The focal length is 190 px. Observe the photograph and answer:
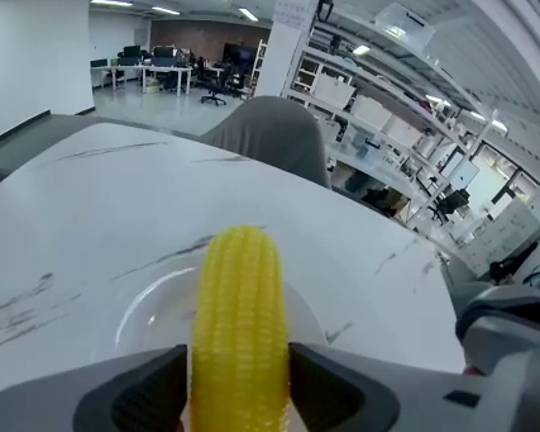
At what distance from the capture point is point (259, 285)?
3.32 inches

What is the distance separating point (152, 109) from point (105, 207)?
4.198 m

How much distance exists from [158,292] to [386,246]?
29.4 centimetres

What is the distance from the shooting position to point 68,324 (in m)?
0.070

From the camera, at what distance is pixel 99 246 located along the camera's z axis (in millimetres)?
120

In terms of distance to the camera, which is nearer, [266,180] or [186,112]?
[266,180]

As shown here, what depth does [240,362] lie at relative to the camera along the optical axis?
0.211 feet

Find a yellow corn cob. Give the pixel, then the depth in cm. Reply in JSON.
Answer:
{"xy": [238, 369], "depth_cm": 6.3}

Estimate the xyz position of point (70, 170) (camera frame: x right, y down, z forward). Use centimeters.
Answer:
(-24.9, -7.3, 17.0)

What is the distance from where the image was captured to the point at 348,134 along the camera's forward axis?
211.4cm

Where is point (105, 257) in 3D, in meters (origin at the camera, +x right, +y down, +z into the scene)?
(-0.129, 0.028, 0.116)

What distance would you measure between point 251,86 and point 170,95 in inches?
85.24

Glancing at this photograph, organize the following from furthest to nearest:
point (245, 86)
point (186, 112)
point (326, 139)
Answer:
point (245, 86), point (186, 112), point (326, 139)

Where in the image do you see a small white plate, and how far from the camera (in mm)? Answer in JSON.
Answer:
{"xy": [151, 314], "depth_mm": 100}

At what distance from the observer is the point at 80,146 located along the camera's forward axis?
21.1 cm

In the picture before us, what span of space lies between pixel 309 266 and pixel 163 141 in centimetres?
28.5

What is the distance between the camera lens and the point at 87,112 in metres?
2.591

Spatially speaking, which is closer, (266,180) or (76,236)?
(76,236)

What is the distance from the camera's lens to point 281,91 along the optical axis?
165.5cm
